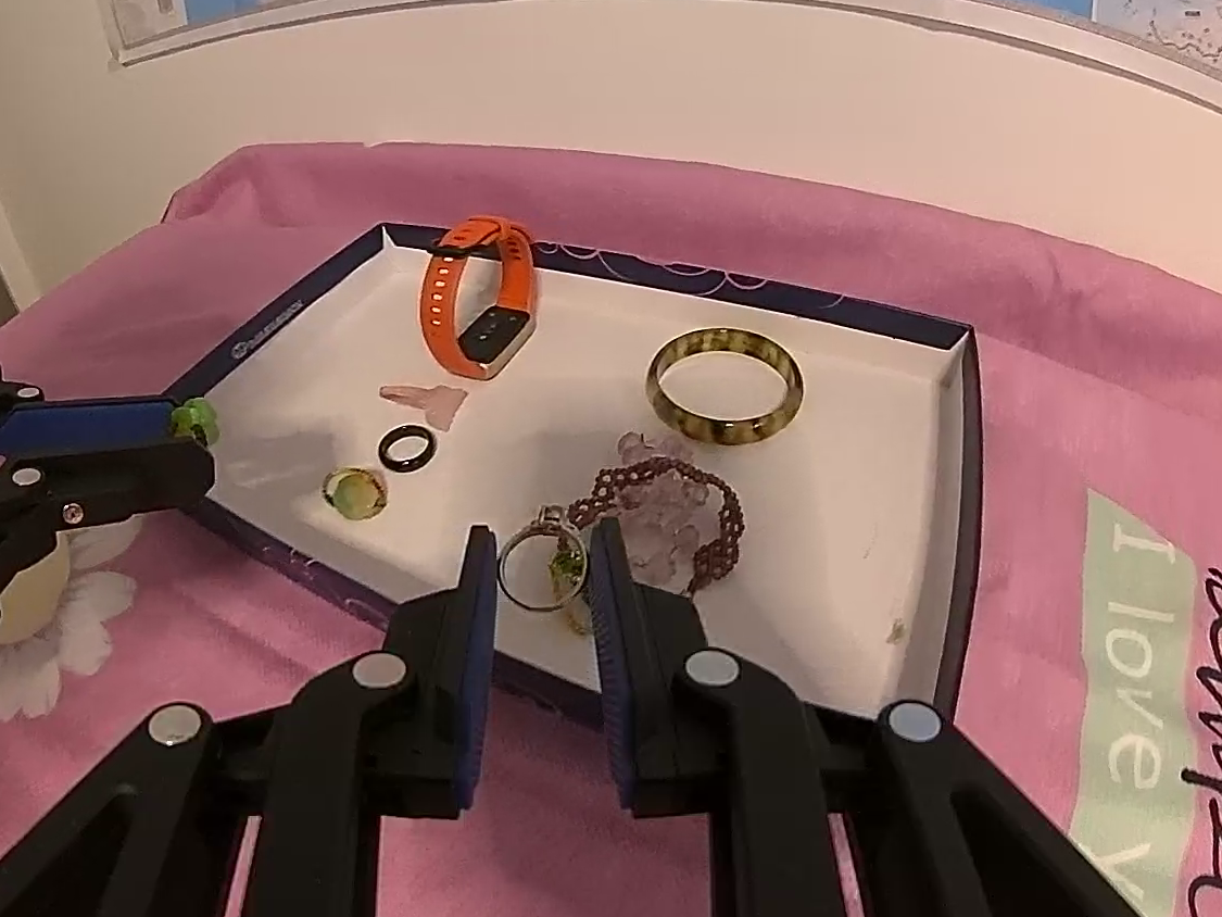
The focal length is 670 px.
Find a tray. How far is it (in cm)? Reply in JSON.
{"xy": [851, 588], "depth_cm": 18.4}
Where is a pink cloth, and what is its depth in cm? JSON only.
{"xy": [574, 887], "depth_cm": 12.8}
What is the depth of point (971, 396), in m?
0.202
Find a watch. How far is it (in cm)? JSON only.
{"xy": [501, 328], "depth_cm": 29.4}
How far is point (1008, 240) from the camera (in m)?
0.264
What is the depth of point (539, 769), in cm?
15.5
